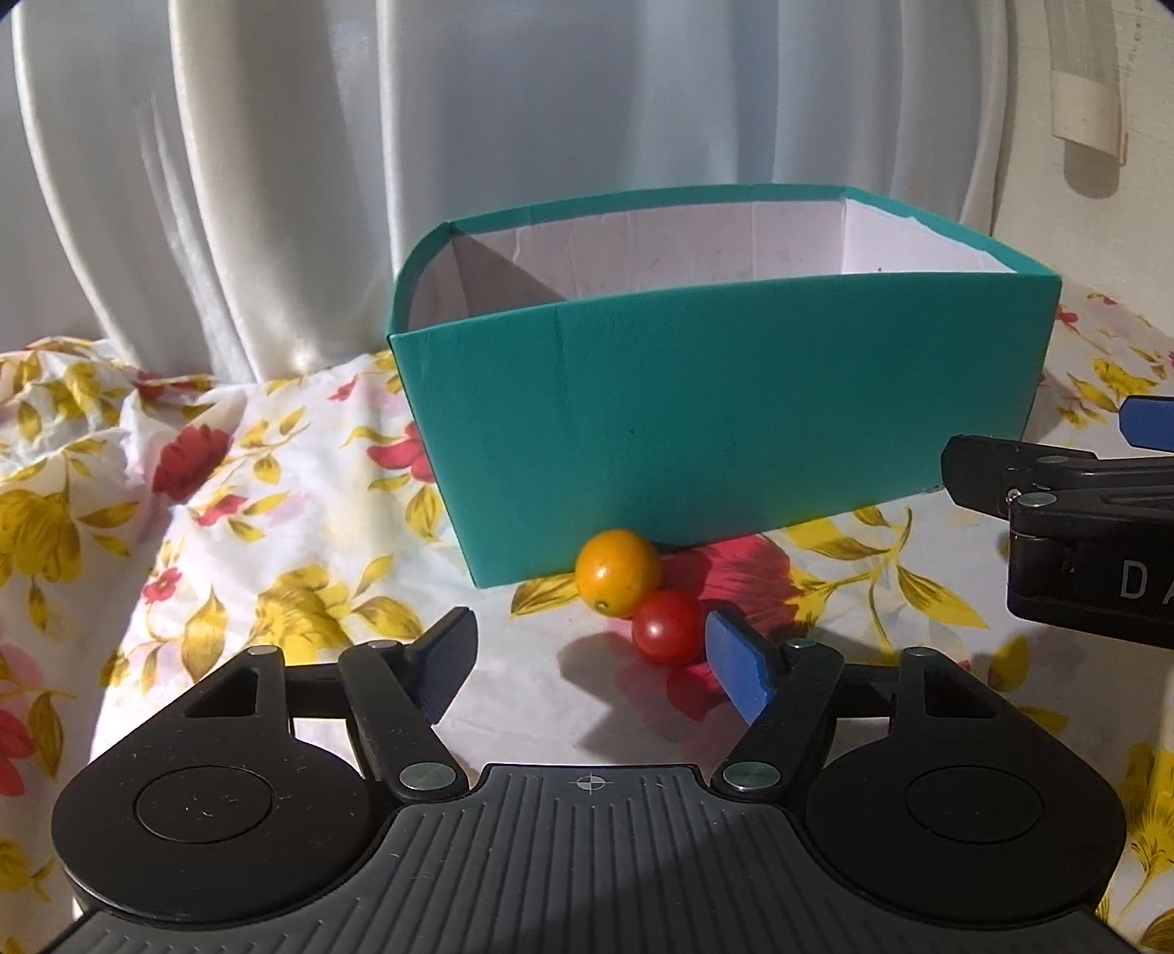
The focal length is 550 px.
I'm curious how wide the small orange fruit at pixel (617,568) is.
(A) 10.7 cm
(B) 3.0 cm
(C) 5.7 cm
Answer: B
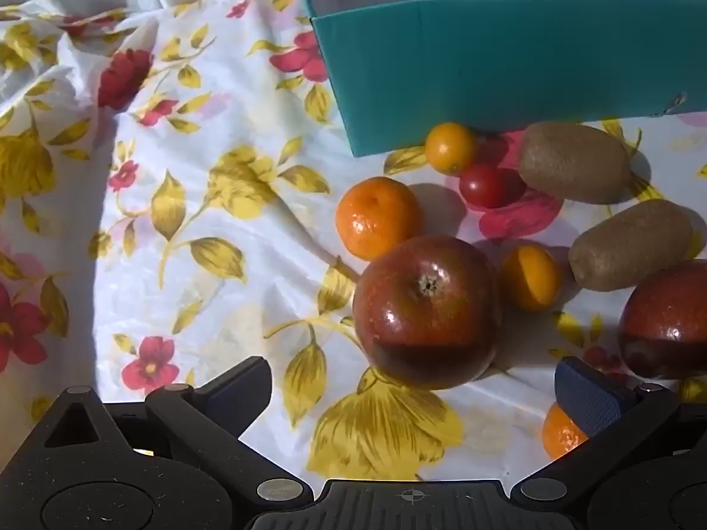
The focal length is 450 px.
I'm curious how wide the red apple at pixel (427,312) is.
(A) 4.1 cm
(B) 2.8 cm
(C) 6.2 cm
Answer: C
